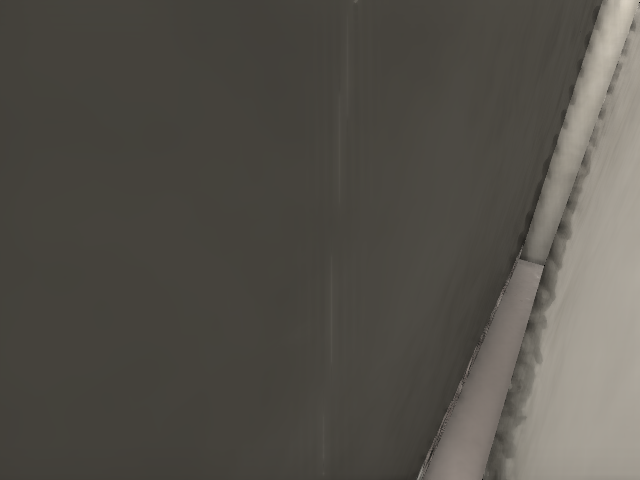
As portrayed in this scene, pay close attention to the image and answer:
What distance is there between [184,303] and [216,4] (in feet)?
0.204

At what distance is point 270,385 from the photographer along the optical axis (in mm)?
122

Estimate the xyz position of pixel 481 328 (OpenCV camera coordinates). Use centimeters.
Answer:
(40.8, 22.4, 88.3)

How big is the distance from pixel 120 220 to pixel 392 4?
4.34 inches

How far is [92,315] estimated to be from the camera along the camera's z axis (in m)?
0.064

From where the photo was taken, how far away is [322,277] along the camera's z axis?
13.1cm

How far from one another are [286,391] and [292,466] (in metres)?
0.051

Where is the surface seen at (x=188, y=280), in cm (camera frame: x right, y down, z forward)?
(-3.0, 0.9, 8.0)

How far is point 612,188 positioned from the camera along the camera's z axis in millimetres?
310

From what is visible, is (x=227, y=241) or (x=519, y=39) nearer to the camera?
(x=227, y=241)

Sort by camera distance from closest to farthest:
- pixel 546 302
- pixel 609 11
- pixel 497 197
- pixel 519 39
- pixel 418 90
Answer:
pixel 418 90, pixel 519 39, pixel 497 197, pixel 546 302, pixel 609 11

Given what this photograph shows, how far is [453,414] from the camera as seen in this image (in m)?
0.865

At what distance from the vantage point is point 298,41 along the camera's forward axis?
0.086 metres

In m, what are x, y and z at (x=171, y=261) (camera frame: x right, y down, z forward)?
(-0.032, 0.005, 0.074)

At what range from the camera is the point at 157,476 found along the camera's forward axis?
0.089 meters

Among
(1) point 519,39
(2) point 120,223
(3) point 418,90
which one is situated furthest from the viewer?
(1) point 519,39

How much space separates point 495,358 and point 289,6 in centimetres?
117.0

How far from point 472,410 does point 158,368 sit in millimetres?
986

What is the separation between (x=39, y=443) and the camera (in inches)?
2.46

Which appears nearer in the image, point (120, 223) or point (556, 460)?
point (120, 223)

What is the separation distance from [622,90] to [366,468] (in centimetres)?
69.4

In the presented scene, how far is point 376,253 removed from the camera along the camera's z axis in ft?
0.550

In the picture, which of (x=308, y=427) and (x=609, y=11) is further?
(x=609, y=11)
